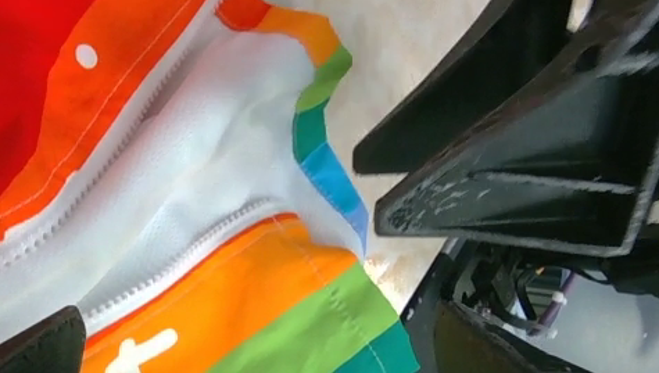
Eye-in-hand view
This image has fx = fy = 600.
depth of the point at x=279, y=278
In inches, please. Depth: 10.0 inches.
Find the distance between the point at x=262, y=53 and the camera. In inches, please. It's 9.5 inches away.
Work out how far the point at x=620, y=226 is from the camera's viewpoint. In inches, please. Depth: 7.9 inches.
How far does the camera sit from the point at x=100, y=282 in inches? Its depth is about 8.1 inches.
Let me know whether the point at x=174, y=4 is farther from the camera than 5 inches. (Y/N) Y.
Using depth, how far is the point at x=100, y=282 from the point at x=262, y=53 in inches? approx 4.3 inches
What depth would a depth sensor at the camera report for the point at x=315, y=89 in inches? Its depth is about 11.4 inches.
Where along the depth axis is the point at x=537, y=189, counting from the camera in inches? Estimated at 8.1 inches.
